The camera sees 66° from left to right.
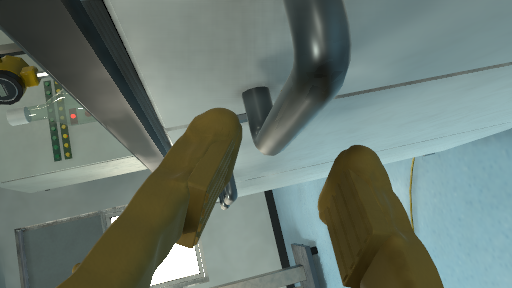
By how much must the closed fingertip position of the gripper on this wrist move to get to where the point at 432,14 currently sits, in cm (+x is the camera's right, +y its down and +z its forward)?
(6.0, -5.7, 1.6)

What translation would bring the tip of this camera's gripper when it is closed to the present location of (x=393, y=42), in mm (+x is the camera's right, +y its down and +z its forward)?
(51, -52, 37)

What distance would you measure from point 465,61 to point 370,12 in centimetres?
12.5

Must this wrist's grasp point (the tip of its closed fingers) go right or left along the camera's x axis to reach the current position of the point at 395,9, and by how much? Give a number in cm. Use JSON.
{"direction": "right", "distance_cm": 4.1}

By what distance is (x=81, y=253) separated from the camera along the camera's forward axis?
420.4 centimetres

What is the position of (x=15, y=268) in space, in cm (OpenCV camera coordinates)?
(-248.9, 128.9, 404.7)

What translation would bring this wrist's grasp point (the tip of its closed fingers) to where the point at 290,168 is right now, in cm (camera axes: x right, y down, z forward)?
(4.5, 3.1, 47.4)

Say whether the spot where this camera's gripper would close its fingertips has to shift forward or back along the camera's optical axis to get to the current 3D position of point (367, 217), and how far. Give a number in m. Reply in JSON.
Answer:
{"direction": "back", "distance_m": 0.032}

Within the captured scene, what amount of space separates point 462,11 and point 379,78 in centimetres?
7.0

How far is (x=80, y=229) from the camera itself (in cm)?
425.3

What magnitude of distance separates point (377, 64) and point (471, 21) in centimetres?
4.4

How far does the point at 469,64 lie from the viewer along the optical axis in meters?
0.239

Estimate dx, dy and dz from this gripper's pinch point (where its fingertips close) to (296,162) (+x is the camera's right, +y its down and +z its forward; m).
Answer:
(0.048, 0.019, 0.411)

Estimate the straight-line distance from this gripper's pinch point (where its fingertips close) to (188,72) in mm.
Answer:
52

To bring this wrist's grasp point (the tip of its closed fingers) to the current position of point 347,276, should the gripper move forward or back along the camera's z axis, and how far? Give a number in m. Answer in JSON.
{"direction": "back", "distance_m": 0.028}

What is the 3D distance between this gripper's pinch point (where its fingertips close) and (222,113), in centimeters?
2.9

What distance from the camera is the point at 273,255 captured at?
4372 millimetres

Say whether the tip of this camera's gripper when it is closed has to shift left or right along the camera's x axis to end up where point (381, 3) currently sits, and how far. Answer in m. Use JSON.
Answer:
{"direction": "right", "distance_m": 0.034}

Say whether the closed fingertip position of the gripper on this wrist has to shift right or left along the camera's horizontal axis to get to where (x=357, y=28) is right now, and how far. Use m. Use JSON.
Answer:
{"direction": "right", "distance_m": 0.030}

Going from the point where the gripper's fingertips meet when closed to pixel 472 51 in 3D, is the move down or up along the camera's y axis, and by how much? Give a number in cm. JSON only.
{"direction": "up", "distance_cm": 5.8}
